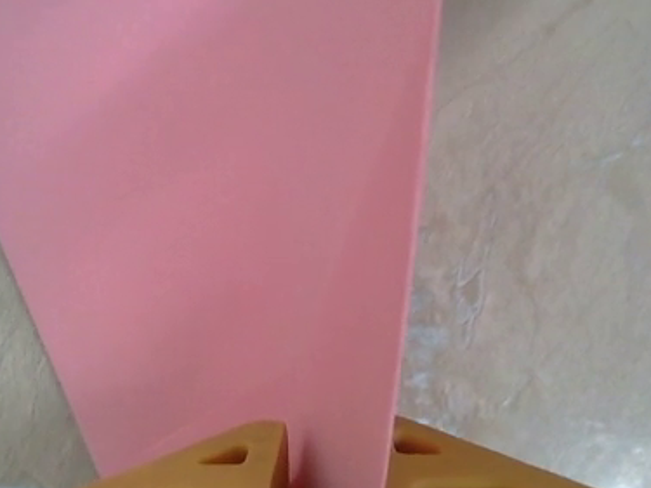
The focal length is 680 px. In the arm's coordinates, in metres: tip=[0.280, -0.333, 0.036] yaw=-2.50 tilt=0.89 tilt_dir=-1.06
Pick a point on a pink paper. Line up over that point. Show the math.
Pink paper: pixel (181, 58)
Spot straight below the gripper: (316, 444)
Offset right in the image ≈ -0.026 m
Offset up in the image ≈ 0.074 m
Image right, in the arm's axes = (cos(yaw), sin(yaw)) = (cos(-2.50), sin(-2.50)) = (-0.801, -0.598)
Image up, in the arm's axes = (-sin(yaw), cos(yaw)) = (0.598, -0.801)
Move = offset right × image right + offset up × image up = -0.026 × (-0.801, -0.598) + 0.074 × (0.598, -0.801) = (0.065, -0.044) m
Target = tip + move = (0.280, -0.333) + (0.065, -0.044) = (0.345, -0.377) m
Length of the move = √(0.065² + (-0.044)²) = 0.078 m
Lined up to begin with (within 0.02 m)? 0.078 ≥ 0.02, so no
